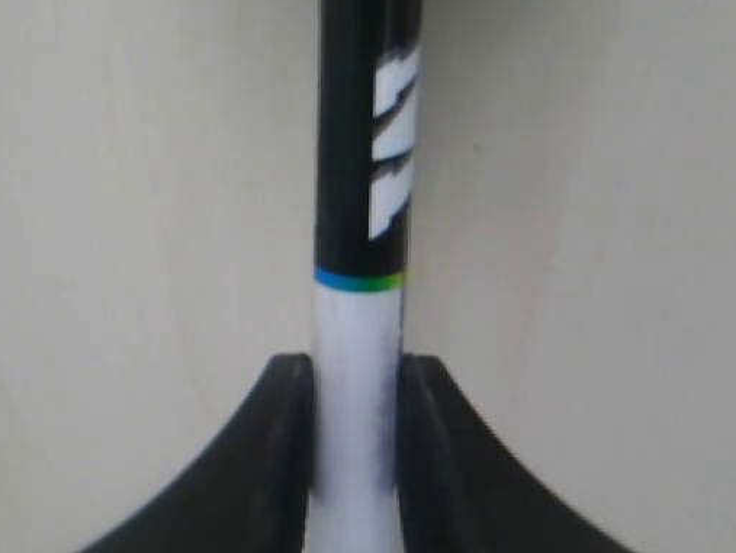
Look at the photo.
Nearer to camera: the marker located at <365, 121>, or the spot at <487, 341>?
Answer: The marker located at <365, 121>
Quick one: depth of the spot at <304, 246> (millimeters)?
Answer: Approx. 151 mm
How far off is the spot at <180, 373> from whoever took this picture (millimeters)?
Answer: Approx. 178 mm
Depth of the spot at <613, 277> from the viewer (millimeters)?
Answer: Approx. 134 mm
